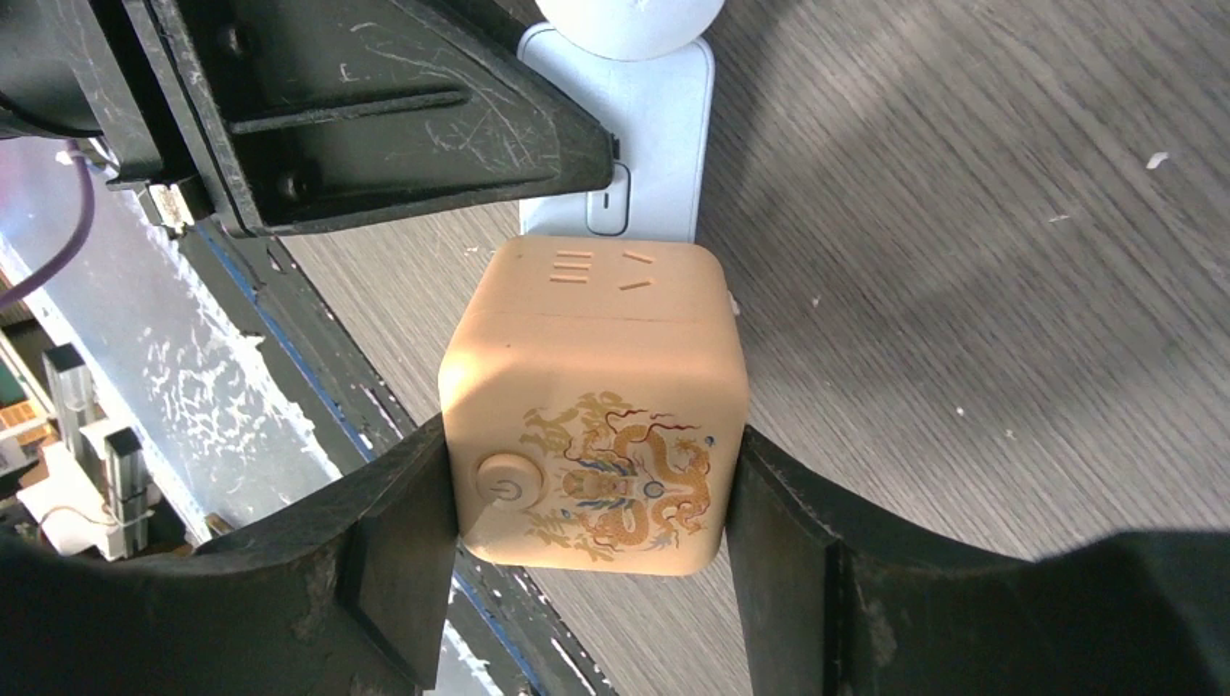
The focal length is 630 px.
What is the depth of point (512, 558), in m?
0.133
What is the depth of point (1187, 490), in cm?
13.5
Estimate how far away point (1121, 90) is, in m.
0.116
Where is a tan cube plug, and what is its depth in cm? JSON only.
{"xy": [595, 373], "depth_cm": 10.8}
